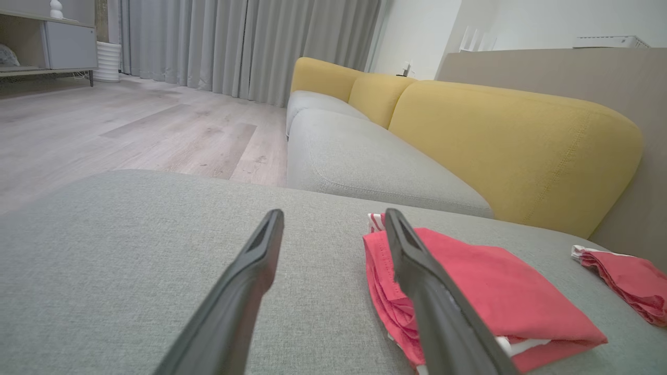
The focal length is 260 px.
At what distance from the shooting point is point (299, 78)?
2619mm

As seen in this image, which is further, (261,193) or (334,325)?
(261,193)

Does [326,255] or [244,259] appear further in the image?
[326,255]

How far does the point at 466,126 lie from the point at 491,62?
622 millimetres

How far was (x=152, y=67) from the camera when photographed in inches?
117.49

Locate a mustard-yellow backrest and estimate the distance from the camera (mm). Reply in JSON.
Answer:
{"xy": [511, 140], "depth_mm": 762}

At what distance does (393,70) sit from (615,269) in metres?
2.51

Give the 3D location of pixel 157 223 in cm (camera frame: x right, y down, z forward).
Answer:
(-18.4, 2.6, 26.3)

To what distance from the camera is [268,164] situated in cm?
147.9

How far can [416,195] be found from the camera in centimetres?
64.6

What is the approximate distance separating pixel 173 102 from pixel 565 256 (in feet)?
9.18

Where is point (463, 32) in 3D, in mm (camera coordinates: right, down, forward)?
(851, -1088, 1621)

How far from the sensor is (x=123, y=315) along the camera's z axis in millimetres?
169

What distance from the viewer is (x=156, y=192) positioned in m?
0.32

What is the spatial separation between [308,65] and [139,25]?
6.793ft

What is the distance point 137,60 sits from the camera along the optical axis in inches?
115.04

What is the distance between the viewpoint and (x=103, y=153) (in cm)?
112.5

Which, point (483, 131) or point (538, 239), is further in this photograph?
point (483, 131)
